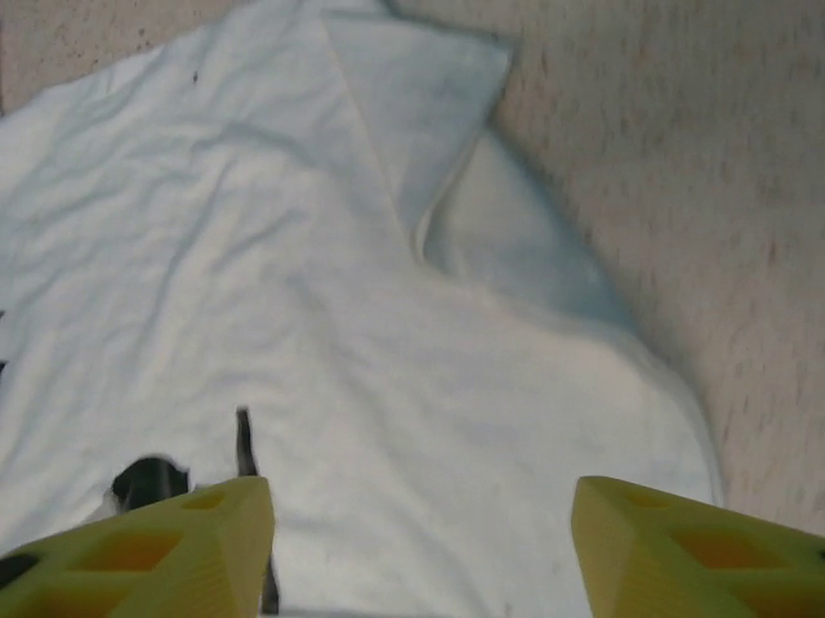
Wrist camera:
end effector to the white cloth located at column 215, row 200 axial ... 0.193 metres
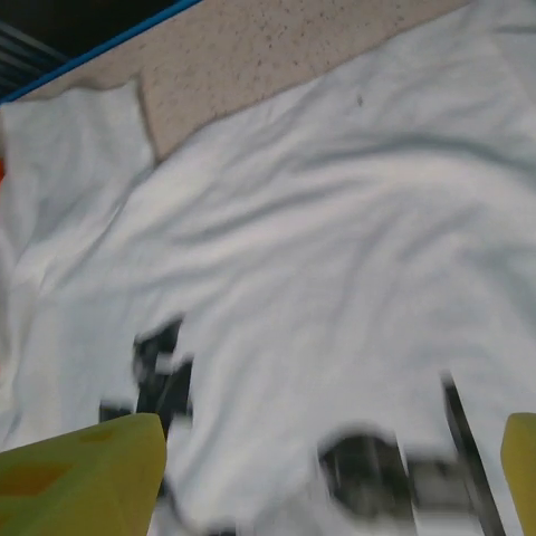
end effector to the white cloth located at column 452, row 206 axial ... 0.172 metres
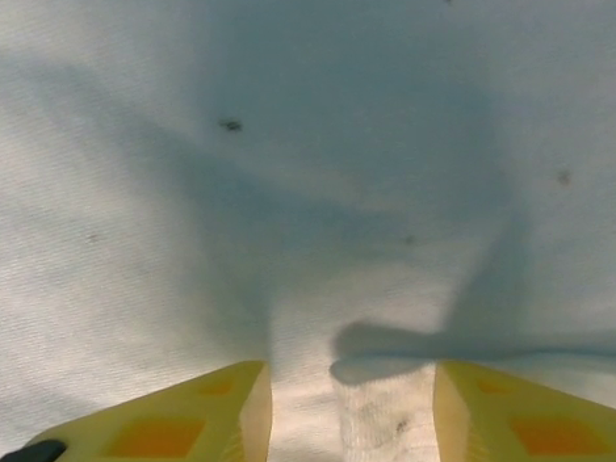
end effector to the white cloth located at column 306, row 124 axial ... 0.013 metres
